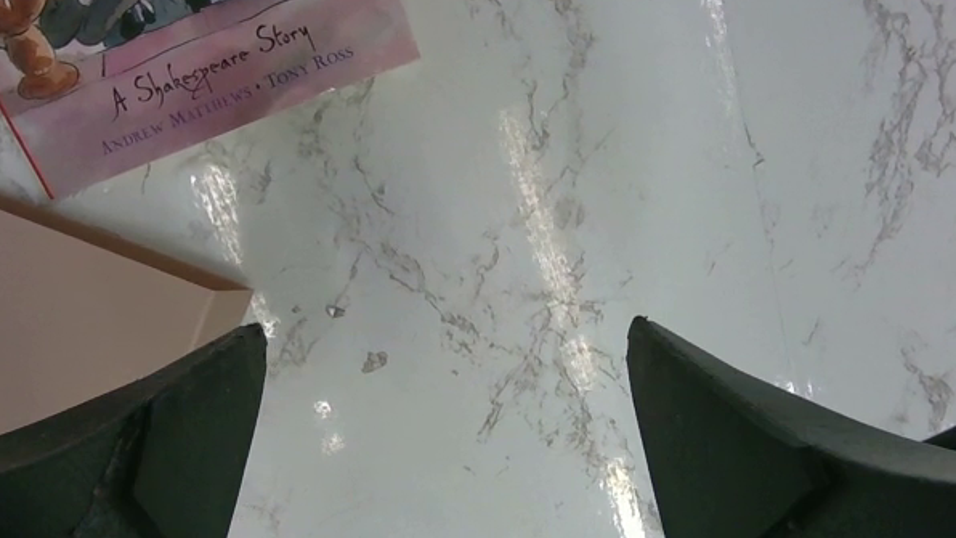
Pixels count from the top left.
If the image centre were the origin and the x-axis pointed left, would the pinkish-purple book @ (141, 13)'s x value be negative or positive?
Positive
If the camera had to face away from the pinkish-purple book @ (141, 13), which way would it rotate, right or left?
Right
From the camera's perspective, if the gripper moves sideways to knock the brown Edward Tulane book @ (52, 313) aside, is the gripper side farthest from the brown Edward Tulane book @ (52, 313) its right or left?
Right
